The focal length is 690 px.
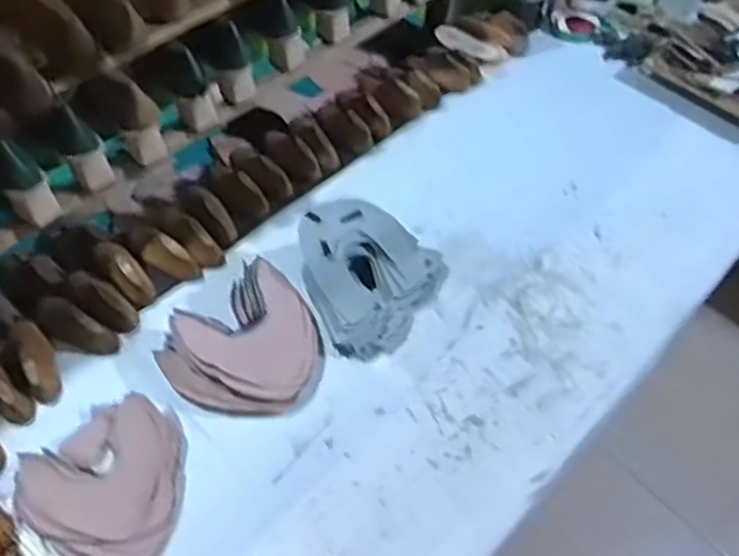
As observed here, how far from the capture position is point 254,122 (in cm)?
148.8

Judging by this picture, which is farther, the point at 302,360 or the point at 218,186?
the point at 218,186

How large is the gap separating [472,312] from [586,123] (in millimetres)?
520

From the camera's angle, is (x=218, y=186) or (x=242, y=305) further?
(x=218, y=186)

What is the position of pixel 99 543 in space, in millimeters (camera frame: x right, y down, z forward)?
(-323, 318, 829)

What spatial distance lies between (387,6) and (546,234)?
531mm

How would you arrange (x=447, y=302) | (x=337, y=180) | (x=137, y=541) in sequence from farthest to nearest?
1. (x=337, y=180)
2. (x=447, y=302)
3. (x=137, y=541)

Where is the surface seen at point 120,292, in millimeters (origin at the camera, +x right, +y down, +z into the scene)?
(-362, 21, 1005)

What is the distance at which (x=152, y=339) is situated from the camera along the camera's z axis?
986 millimetres

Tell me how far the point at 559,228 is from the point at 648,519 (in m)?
0.93

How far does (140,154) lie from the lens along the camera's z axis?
1.05m

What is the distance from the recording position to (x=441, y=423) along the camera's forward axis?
3.099 ft

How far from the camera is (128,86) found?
3.227 feet

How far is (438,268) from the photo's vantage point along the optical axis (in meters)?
1.06

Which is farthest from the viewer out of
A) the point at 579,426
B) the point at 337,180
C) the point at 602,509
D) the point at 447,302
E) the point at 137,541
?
the point at 602,509

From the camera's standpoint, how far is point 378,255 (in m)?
1.01

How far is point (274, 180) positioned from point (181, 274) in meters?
0.22

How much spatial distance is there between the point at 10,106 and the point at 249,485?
54.2 cm

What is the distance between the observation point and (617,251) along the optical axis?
3.745 ft

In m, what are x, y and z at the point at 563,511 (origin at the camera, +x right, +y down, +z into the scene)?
(0.469, 0.564, 1.675)

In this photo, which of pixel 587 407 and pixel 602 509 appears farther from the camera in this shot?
pixel 602 509

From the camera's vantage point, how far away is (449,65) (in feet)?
4.37

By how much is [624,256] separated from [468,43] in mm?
551
